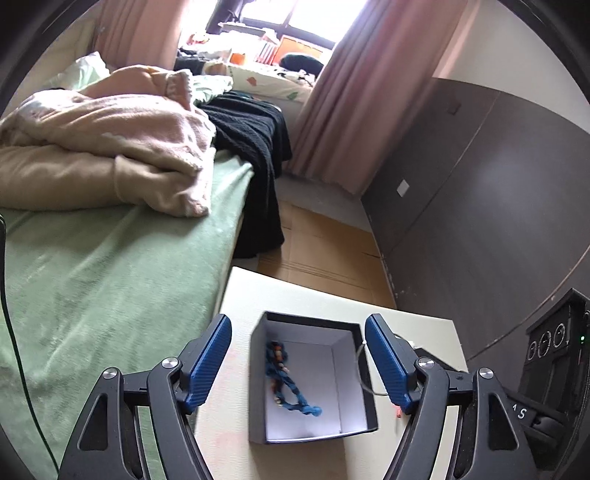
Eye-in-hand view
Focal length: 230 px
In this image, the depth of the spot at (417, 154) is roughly 109.9 centimetres.
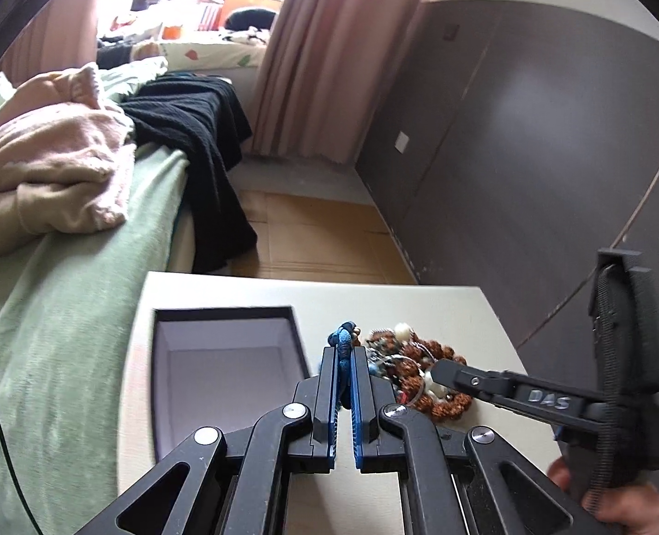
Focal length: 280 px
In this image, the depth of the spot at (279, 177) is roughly 137.3 centimetres.
